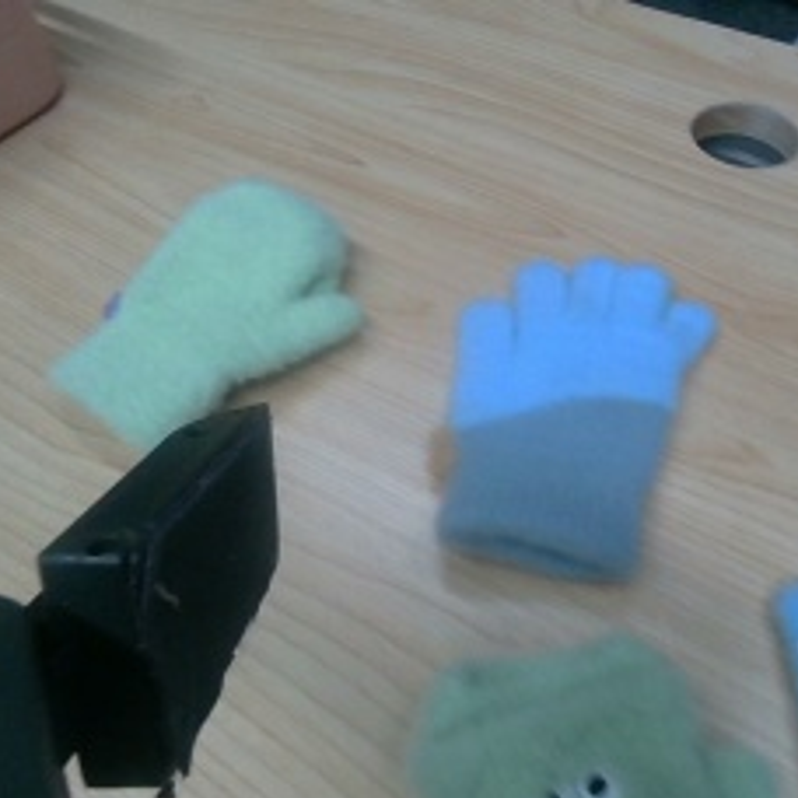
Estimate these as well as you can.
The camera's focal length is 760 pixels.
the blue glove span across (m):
0.073
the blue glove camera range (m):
0.242
